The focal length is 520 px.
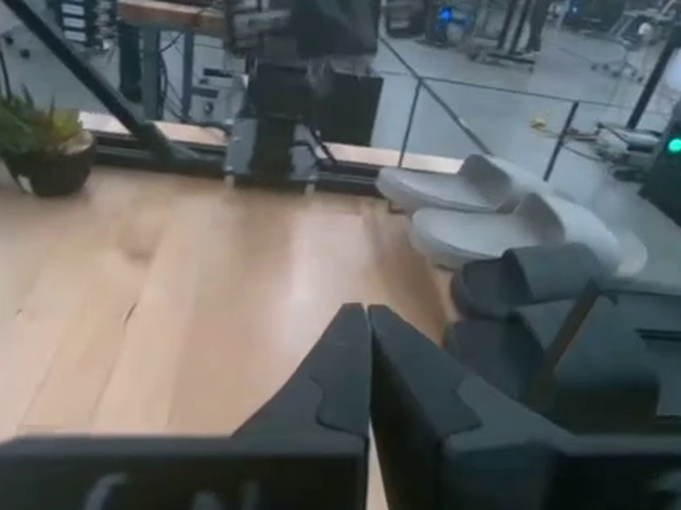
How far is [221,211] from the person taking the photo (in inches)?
24.40

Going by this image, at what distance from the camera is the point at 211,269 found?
0.521 metres

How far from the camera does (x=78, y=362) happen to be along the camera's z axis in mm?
391

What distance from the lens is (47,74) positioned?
1.966 feet

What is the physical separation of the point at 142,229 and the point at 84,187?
4.55 inches

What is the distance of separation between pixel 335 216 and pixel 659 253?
2678mm

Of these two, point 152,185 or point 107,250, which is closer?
point 107,250

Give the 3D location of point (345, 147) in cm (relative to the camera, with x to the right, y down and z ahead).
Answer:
(0.7, -17.6, 85.1)

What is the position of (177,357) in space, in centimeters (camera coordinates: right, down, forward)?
(-13.0, 8.2, 41.4)

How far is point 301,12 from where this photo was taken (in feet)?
1.365

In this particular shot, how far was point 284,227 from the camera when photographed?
613mm

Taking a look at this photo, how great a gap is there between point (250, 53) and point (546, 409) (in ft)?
1.162

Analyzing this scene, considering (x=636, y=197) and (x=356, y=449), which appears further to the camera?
(x=636, y=197)

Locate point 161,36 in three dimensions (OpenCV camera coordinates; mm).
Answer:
(-569, -697, 1629)

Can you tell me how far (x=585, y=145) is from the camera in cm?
399.3

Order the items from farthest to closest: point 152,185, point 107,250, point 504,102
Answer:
1. point 504,102
2. point 152,185
3. point 107,250

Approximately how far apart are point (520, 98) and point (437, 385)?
15.725 feet

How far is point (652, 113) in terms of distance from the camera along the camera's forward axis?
3.888m

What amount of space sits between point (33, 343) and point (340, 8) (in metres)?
0.359

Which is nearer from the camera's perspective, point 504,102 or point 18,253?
point 18,253

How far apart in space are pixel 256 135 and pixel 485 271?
34.8 centimetres

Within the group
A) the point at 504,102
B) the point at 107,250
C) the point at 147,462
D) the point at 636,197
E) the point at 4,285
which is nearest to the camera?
the point at 147,462

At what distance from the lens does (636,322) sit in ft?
1.490
